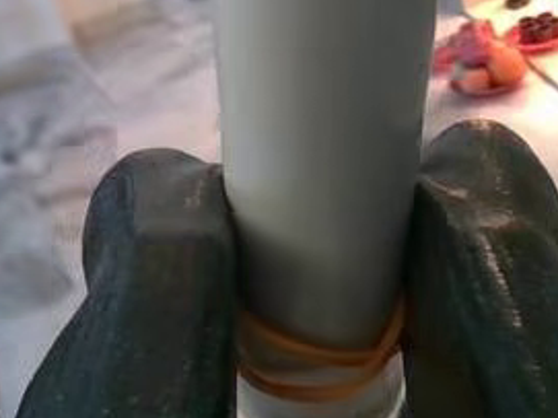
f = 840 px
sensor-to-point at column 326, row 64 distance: 2.9 inches
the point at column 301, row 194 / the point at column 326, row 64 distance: 0.6 inches
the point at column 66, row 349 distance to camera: 2.8 inches
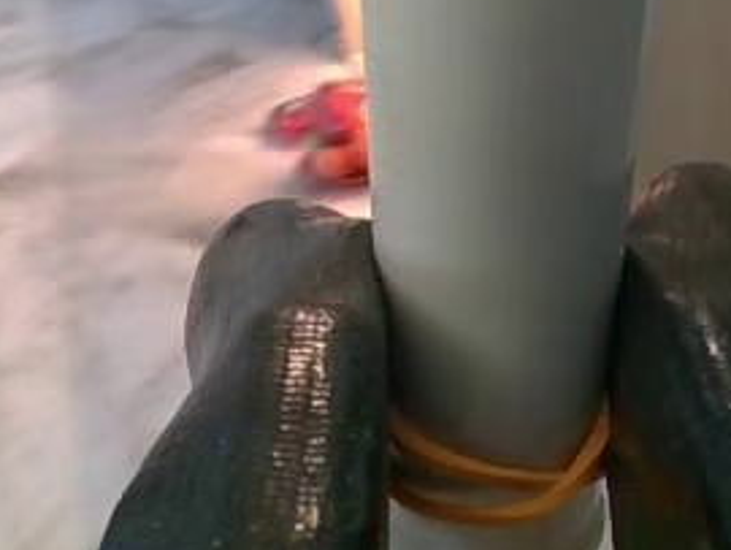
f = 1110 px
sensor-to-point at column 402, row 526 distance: 3.8 inches
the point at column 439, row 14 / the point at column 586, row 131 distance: 0.5 inches
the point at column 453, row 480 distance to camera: 3.5 inches
